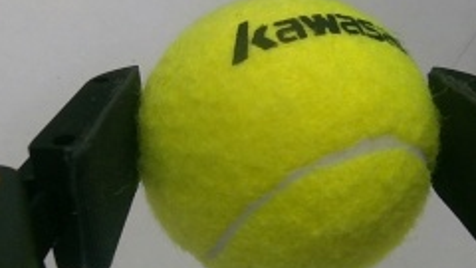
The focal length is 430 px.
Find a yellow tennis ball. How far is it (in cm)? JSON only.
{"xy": [286, 139], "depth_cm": 6.5}
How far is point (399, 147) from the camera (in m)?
0.070
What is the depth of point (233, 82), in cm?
6.7
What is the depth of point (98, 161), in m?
0.075
